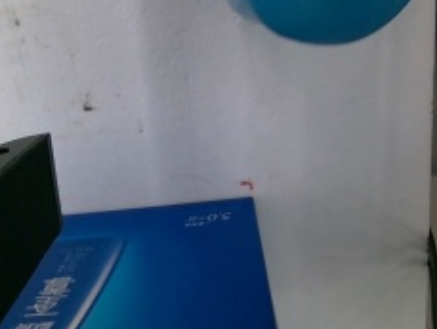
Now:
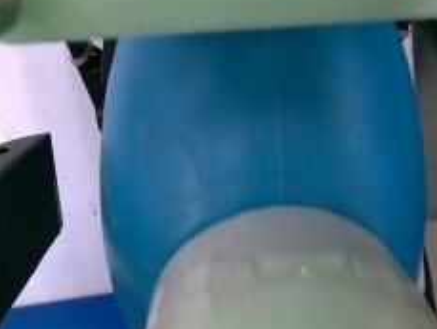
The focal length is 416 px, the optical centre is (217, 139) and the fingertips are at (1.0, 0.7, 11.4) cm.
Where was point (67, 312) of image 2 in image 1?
[115, 218]
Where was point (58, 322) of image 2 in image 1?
[104, 224]
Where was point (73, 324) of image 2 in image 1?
[120, 225]
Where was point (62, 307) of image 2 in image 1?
[104, 215]
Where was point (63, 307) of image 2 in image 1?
[106, 215]
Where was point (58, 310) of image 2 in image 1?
[104, 217]
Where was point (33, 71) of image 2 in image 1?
out of view
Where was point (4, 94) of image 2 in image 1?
[71, 14]
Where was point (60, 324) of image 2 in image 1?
[106, 225]
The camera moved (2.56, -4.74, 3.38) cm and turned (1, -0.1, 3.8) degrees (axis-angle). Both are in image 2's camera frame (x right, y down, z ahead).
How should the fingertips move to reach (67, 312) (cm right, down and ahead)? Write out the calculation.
Same point in image 1: (115, 218)
Lens distortion: small
Corrected for the turn = (115, 218) rotated by (-1, 0.1, -3.8) degrees = (121, 232)
Disparity in y = 232 - 312 = -80 px
Pixels from centre = 232 - 139 = 93 px
Depth = (focal length * move down - pixels from centre * move ahead) / disparity = (416 * (-4.74) - 93 * 3.38) / (-80) = (-1971.84 - 314.34) / (-80) = -2286.18 / (-80) = 28.6 cm
Right of the camera = (x - centre x) * depth / focal length = (67 - 217) * 28.6 / 416 = -10.3 cm
Down from the camera = (y - centre y) * depth / focal length = (312 - 139) * 28.6 / 416 = 11.9 cm
From the fingertips = (right, down, depth) - fingertips = (-10.3, 11.9, 28.6) - (1.0, 0.7, 11.4) = (-11.3, 11.2, 17.2) cm
If I closed now, would that point be between the fingertips? no
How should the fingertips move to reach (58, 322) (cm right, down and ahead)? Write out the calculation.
Same point in image 1: (104, 224)
Lens distortion: small
Corrected for the turn = (104, 224) rotated by (-1, 0.1, -3.8) degrees = (110, 239)
Disparity in y = 239 - 322 = -83 px
Pixels from centre = 239 - 139 = 100 px
Depth = (focal length * move down - pixels from centre * move ahead) / disparity = (416 * (-4.74) - 100 * 3.38) / (-83) = (-1971.84 - 338) / (-83) = -2309.84 / (-83) = 27.8 cm
Right of the camera ~ -10.8 cm
Down from the camera ~ 12.3 cm
From the fingertips = (right, down, depth) - fingertips = (-10.8, 12.3, 27.8) - (1.0, 0.7, 11.4) = (-11.8, 11.6, 16.4) cm
If I closed now, would that point be between the fingertips? no
